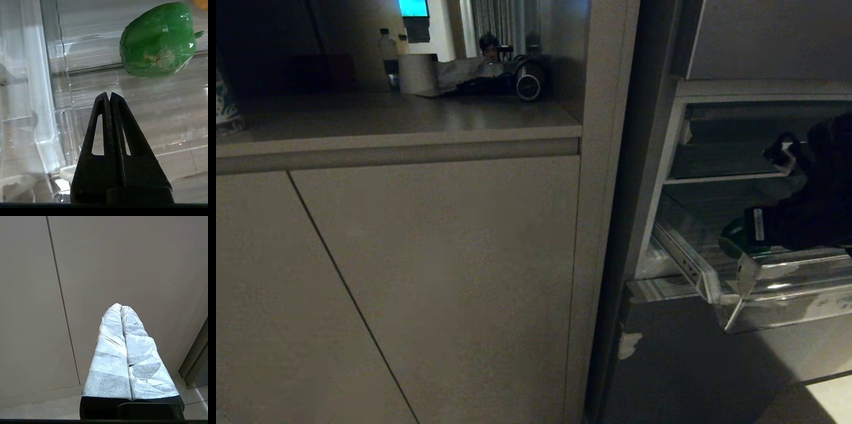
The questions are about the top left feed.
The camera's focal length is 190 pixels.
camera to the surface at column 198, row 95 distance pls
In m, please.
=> I'd estimate 0.335 metres.
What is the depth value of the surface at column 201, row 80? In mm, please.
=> That's 338 millimetres.
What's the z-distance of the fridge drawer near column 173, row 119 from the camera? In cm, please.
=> 32.5 centimetres.
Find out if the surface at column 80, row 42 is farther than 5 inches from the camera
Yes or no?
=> yes
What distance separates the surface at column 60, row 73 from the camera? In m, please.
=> Maybe 0.296 metres.
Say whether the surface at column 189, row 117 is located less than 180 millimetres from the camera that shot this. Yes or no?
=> no
